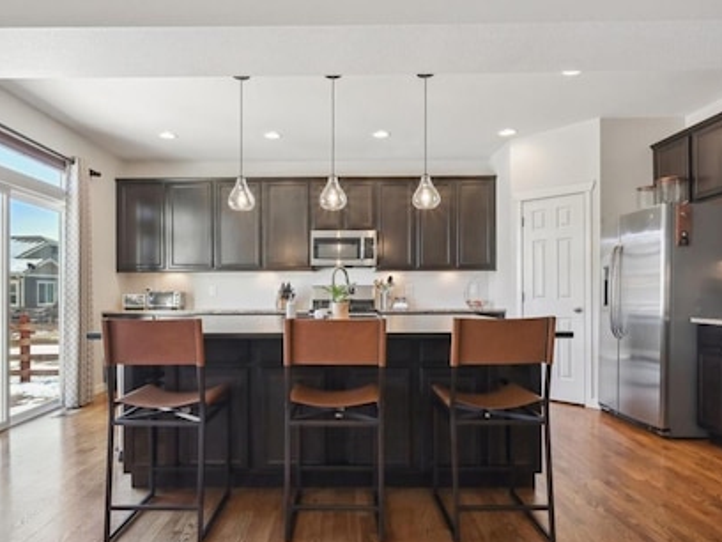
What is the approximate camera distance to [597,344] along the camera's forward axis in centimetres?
458

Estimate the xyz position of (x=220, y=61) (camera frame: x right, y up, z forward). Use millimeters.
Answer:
(-739, 1095, 2620)

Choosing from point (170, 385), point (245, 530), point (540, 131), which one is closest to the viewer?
point (245, 530)

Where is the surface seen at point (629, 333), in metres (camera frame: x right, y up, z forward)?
(2.10, -0.50, 4.10)

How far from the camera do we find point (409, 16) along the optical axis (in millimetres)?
2345

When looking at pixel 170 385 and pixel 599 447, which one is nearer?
pixel 170 385

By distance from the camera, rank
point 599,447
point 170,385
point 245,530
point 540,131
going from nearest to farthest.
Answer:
1. point 245,530
2. point 170,385
3. point 599,447
4. point 540,131

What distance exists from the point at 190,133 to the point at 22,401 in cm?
281

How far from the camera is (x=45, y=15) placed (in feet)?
7.47

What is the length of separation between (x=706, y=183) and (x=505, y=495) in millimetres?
2966

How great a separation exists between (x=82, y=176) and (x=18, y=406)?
7.04 feet

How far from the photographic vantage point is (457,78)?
3.68 metres

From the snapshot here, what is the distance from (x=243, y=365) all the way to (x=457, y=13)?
2029 mm

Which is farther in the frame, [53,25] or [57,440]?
[57,440]

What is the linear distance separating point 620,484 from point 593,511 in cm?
46

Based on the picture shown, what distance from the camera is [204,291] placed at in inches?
234

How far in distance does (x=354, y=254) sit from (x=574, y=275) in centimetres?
223

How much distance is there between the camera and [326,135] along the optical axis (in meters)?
4.97

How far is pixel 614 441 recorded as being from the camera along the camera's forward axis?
3654 mm

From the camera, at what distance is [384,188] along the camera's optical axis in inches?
228

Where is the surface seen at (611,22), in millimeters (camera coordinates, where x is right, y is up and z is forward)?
(1131, 1128, 2378)

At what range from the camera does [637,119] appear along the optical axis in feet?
15.3

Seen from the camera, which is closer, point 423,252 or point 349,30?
point 349,30
